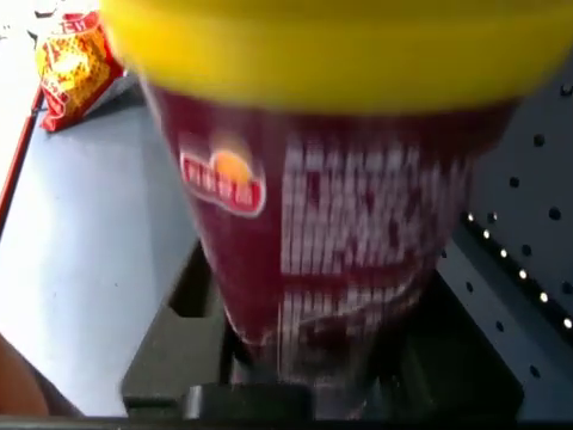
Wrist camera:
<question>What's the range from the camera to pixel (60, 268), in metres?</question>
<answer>0.275 m</answer>
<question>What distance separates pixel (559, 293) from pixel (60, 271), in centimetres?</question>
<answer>30.6 cm</answer>
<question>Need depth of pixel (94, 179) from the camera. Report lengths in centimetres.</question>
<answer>34.8 cm</answer>
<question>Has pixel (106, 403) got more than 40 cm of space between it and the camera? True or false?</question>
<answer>false</answer>
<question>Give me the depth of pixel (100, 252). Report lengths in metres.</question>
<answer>0.287 m</answer>
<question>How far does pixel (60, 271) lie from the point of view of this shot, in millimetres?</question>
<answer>274 mm</answer>
